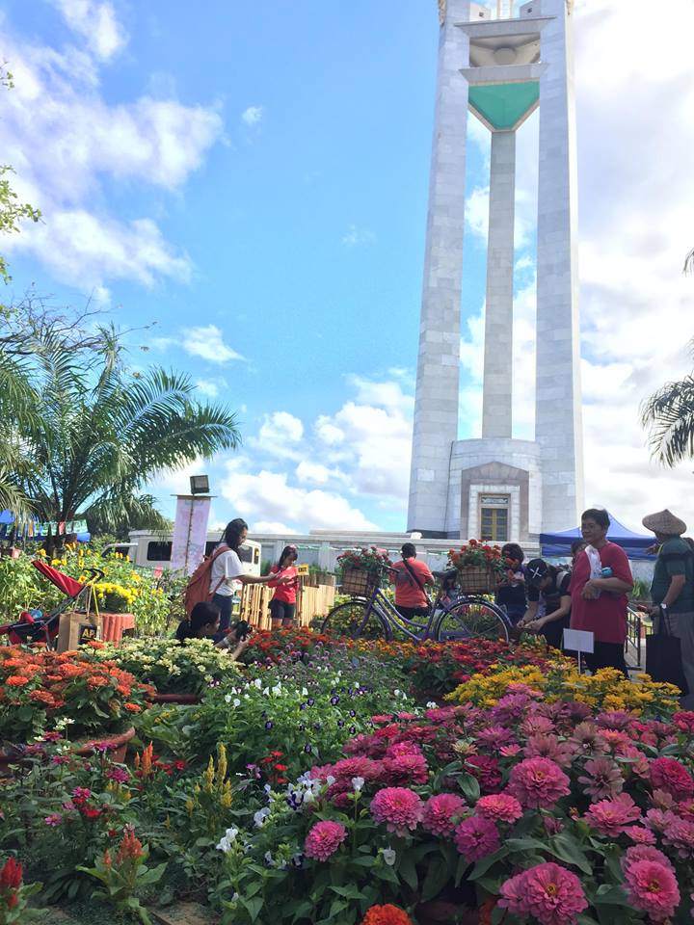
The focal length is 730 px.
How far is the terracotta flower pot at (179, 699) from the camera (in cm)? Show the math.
Edges: (153, 698), (200, 699)
True span ≈ 35.5 cm
Span in the image = sqrt((200 - 153)^2 + (699 - 698)^2) = 47 px
Depth = focal length * true span / span in the image = 730 * 35.5 / 47 = 551.4 cm
